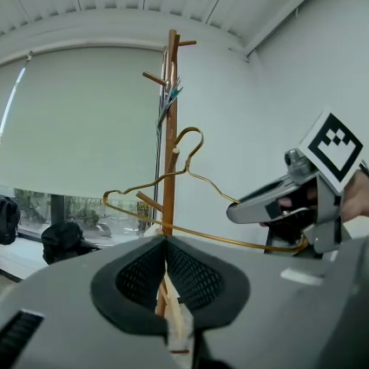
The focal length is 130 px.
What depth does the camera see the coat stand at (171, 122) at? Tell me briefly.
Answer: 13.9 inches from the camera.
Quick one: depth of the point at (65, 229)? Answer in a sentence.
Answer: The depth is 28.4 inches.
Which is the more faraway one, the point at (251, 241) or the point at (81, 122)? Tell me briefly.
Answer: Probably the point at (251, 241).
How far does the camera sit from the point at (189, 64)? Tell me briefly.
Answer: Somewhere near 37.3 inches.
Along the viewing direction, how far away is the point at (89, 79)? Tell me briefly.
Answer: Somewhere near 31.8 inches.
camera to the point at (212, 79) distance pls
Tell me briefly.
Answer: About 40.6 inches from the camera.
